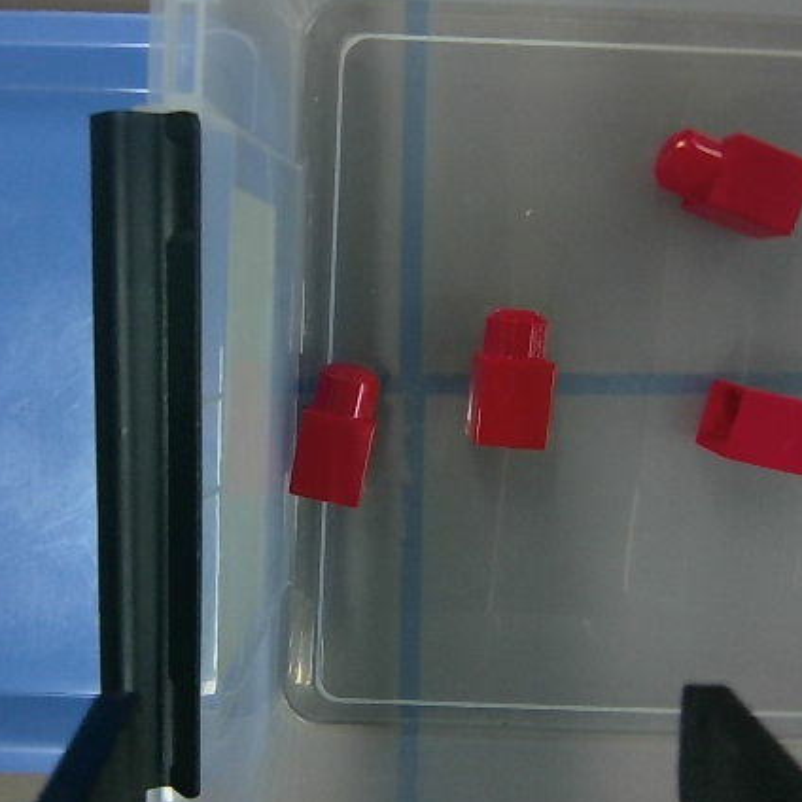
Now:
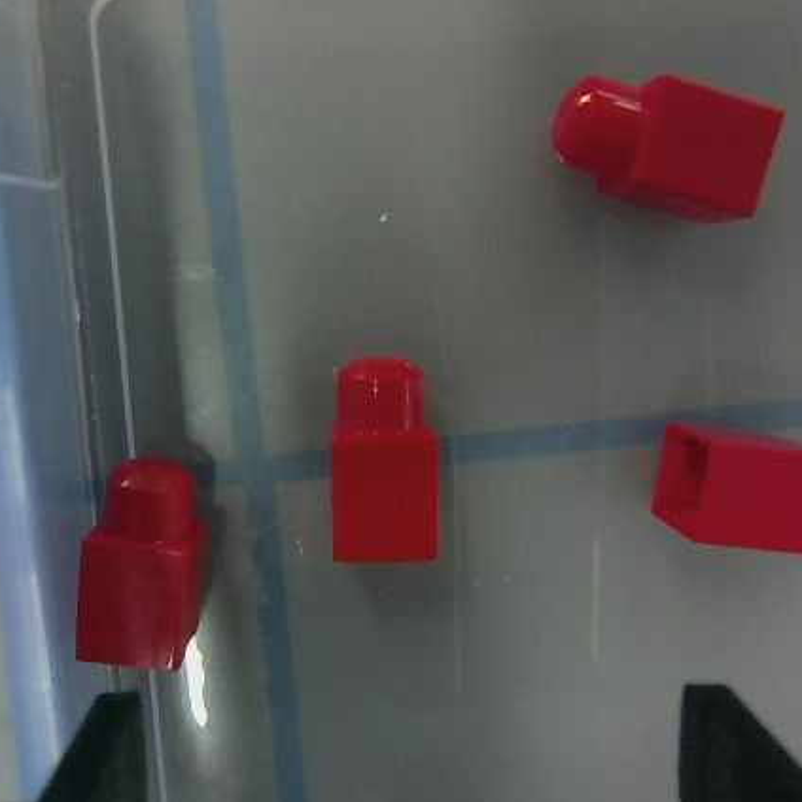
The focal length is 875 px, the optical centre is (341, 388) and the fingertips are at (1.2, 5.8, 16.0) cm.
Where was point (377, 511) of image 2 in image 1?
[507, 411]
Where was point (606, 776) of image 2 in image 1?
[641, 632]
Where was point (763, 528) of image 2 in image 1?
[773, 454]
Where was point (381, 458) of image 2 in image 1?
[513, 376]
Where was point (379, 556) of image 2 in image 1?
[506, 443]
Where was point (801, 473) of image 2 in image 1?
out of view
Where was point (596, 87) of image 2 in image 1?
[690, 137]
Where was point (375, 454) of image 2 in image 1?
[509, 373]
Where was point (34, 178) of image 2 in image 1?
[293, 161]
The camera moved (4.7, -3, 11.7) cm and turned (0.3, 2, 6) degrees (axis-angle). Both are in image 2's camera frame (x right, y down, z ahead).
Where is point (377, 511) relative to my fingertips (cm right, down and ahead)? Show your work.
In image 1: (507, 411)
Lens distortion: small
With the camera's turn undone = (507, 411) rotated by (-0.3, -2, -6) degrees = (477, 400)
Disparity in y = 400 − 511 = -111 px
Pixels from centre = 400 − 388 = 12 px
Depth = (focal length × move down − pixels from centre × move ahead) / disparity = (875 × (-3) − 12 × 11.7) / (-111) = (-2625 − 140.4) / (-111) = -2765.4 / (-111) = 24.9 cm
Right of the camera = (x − centre x) × depth / focal length = (377 − 341) × 24.9 / 875 = 1.0 cm
Down from the camera = (y − centre y) × depth / focal length = (511 − 388) × 24.9 / 875 = 3.5 cm
From the fingertips = (right, down, depth) − fingertips = (1.0, 3.5, 24.9) − (1.2, 5.8, 16.0) = (-0.2, -2.3, 8.9) cm
If I closed now, would that point be between the fingertips? no
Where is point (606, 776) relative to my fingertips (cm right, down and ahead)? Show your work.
In image 1: (641, 632)
Lens distortion: small
With the camera's turn undone = (641, 632) rotated by (-0.3, -2, -6) degrees = (631, 603)
Disparity in y = 603 − 776 = -173 px
Pixels from centre = 603 − 388 = 215 px
Depth = (focal length × move down − pixels from centre × move ahead) / disparity = (875 × (-3) − 215 × 11.7) / (-173) = (-2625 − 2515.5) / (-173) = -5140.5 / (-173) = 29.7 cm
Right of the camera = (x − centre x) × depth / focal length = (606 − 341) × 29.7 / 875 = 9.0 cm
Down from the camera = (y − centre y) × depth / focal length = (776 − 388) × 29.7 / 875 = 13.2 cm
From the fingertips = (right, down, depth) − fingertips = (9.0, 13.2, 29.7) − (1.2, 5.8, 16.0) = (7.8, 7.4, 13.7) cm
If I closed now, would that point be between the fingertips? no
